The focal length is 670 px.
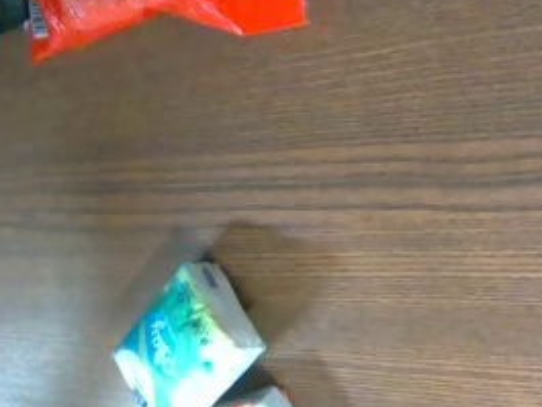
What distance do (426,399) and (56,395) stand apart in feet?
0.747

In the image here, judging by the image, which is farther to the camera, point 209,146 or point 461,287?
point 209,146

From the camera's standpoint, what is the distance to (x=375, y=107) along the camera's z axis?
0.908 feet

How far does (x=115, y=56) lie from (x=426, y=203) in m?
0.165

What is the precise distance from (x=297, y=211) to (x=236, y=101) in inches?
2.27

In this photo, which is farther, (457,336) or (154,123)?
(154,123)

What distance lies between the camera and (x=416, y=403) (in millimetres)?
304

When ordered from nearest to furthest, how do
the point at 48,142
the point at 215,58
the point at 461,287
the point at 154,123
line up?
the point at 461,287 < the point at 215,58 < the point at 154,123 < the point at 48,142

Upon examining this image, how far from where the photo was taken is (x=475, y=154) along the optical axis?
265 mm

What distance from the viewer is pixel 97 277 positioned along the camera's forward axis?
0.367 meters

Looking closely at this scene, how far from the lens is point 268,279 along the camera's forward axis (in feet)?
1.048

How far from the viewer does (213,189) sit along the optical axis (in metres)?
0.319

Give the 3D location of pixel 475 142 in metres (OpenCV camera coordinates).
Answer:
(0.079, -0.024, 0.264)

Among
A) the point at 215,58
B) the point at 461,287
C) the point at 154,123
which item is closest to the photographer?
the point at 461,287

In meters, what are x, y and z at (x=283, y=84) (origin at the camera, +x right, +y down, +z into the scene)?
(0.005, -0.052, 0.291)

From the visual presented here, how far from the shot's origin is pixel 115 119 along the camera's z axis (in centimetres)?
33.4

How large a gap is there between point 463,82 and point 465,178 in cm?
3.8

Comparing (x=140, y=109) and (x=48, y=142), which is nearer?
(x=140, y=109)

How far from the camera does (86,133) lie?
0.344m

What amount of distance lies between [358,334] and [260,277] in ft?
0.172

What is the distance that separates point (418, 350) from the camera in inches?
11.68

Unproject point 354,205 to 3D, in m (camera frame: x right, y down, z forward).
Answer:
(0.036, 0.001, 0.292)

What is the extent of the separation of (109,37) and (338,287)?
0.164m
